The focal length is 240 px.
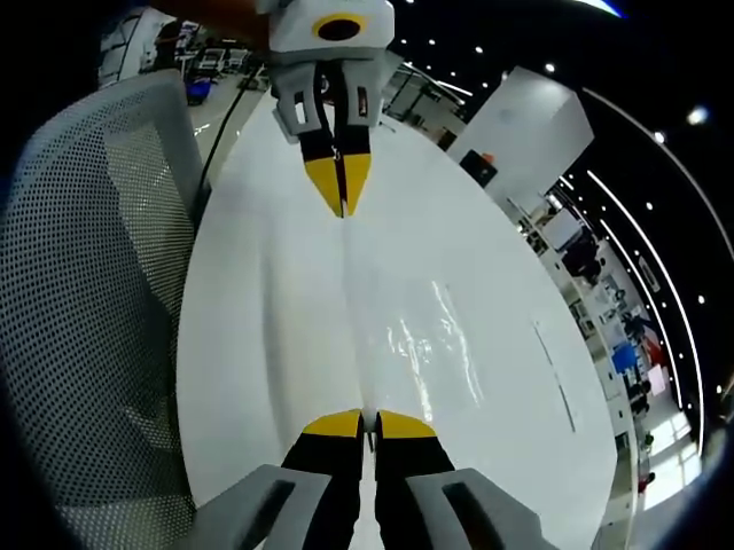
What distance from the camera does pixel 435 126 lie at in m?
4.033

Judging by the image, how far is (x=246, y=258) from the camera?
0.195m

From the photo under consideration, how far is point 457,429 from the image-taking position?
7.67 inches

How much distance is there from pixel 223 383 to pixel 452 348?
229 mm

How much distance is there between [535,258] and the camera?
877 mm

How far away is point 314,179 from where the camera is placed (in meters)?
0.163

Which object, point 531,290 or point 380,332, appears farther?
point 531,290

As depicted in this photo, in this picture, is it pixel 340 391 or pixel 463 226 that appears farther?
pixel 463 226

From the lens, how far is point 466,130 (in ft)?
6.683

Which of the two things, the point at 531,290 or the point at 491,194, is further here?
the point at 491,194

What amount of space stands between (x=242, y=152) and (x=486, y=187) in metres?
2.389

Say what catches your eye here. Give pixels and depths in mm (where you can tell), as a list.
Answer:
- chair (85,287)
- bag (431,344): 246 mm

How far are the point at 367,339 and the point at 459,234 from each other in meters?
0.378

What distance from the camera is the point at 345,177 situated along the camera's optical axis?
166mm

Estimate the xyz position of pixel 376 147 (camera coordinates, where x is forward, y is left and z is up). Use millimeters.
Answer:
(612, -26, 420)

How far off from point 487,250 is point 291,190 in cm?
45.9

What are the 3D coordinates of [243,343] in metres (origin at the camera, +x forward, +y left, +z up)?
(0.154, 0.088, -0.036)

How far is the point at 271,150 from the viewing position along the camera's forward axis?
1.080 ft
